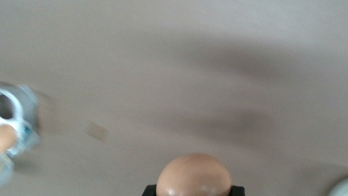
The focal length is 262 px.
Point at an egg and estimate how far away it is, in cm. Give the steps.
Pixel: (194, 186)
Edges: (156, 190), (230, 190)
Apparent span = 230 − 156 = 74 px
Actual span ≈ 4.1 cm
Distance from the camera = focal length × actual span / apparent span = 262 × 4.1 / 74 = 14.5 cm
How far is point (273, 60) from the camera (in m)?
0.325
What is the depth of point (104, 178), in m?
0.414
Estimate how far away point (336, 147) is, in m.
0.344
